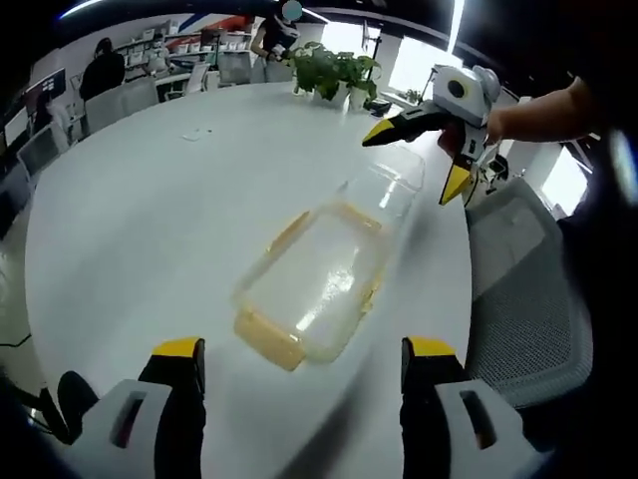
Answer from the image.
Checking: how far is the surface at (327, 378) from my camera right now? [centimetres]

14.3 cm

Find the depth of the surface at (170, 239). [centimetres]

19.8 cm

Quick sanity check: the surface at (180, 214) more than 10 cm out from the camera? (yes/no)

yes

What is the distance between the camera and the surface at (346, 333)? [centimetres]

17.2 cm

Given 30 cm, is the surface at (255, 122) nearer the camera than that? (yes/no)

no

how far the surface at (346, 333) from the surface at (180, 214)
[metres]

0.232 m

